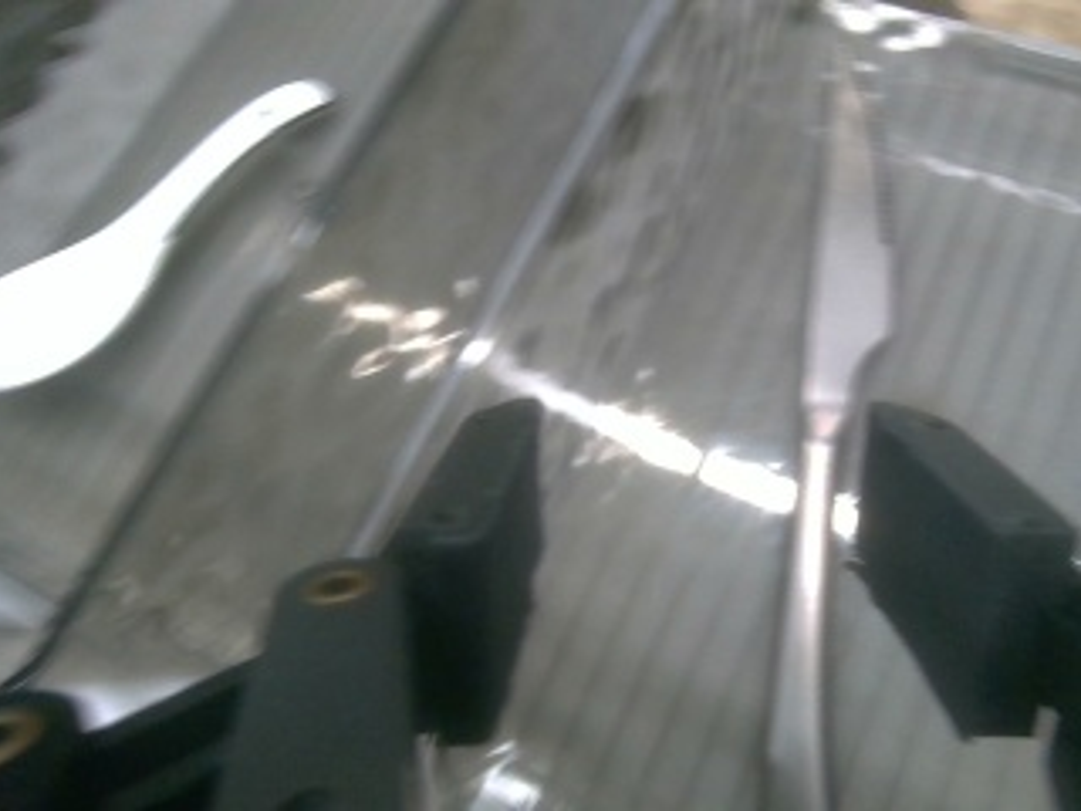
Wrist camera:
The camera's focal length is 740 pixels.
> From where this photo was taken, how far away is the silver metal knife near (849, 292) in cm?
20.0 cm
